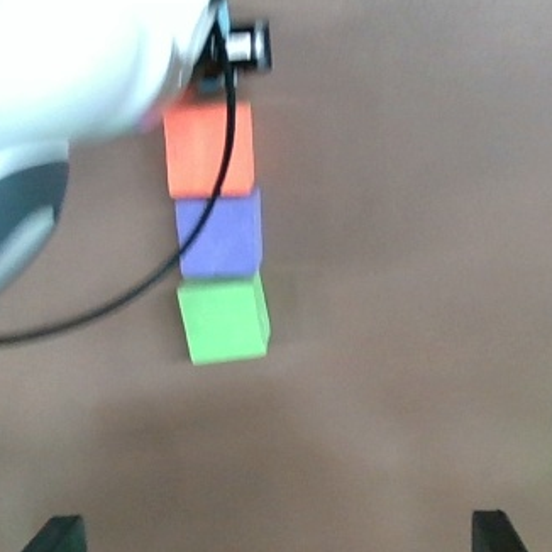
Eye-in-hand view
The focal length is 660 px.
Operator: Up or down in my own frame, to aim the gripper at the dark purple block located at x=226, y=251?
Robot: Up
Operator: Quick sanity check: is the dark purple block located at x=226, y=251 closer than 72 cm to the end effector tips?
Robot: Yes
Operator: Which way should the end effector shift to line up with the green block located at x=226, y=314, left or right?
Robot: Left
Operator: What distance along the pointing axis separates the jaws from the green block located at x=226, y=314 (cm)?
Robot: 34.0 cm
